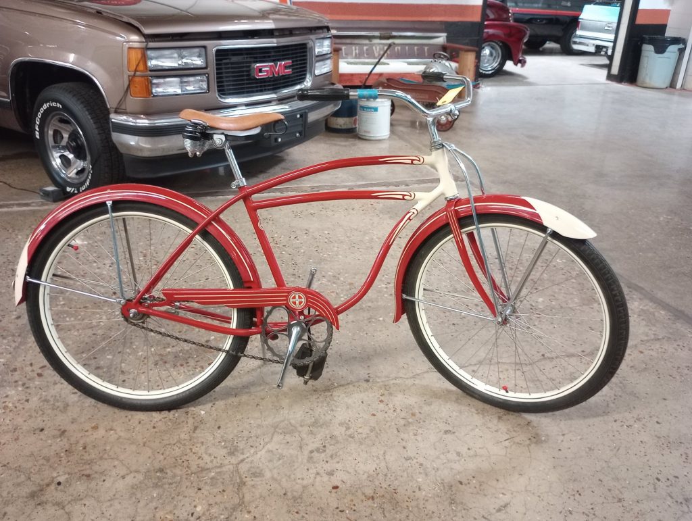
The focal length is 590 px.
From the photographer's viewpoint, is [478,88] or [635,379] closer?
[635,379]

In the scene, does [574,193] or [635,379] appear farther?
[574,193]

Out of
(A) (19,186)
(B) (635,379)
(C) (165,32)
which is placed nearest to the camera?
(B) (635,379)

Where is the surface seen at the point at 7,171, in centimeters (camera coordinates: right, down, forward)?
(-262, -69, 459)

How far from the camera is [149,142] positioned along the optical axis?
3557mm

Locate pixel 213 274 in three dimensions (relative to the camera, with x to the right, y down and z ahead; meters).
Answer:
(-0.70, 0.07, 3.15)

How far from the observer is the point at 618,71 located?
9.86m

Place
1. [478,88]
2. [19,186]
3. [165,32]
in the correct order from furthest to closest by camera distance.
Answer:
[478,88]
[19,186]
[165,32]

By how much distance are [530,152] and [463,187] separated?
1480 mm

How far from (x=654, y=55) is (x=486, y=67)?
2572 millimetres

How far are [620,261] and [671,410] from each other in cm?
136

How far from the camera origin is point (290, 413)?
2.24 m

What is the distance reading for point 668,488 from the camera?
76.1 inches

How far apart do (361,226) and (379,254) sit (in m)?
1.70

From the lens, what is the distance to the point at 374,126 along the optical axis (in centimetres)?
574

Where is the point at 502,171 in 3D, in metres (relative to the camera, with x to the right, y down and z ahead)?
(1.33, -0.76, 5.07)

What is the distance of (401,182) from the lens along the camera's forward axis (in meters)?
4.64

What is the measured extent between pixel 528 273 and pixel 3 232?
10.1ft

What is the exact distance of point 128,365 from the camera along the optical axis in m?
2.48

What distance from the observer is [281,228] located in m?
3.77

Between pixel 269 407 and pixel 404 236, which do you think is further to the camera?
pixel 404 236

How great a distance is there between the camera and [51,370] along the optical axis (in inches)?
95.8

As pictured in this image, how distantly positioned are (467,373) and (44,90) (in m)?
3.36
